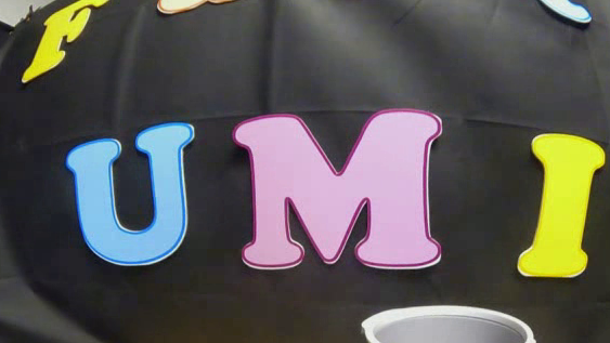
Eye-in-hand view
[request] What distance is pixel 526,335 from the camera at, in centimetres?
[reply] 31.4 cm.
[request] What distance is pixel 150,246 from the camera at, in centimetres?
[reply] 63.8 cm.
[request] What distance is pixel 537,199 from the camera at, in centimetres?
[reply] 54.3 cm.
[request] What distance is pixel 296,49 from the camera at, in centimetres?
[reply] 65.8 cm.
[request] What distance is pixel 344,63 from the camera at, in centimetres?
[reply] 63.9 cm.
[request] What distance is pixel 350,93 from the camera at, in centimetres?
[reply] 62.8 cm.
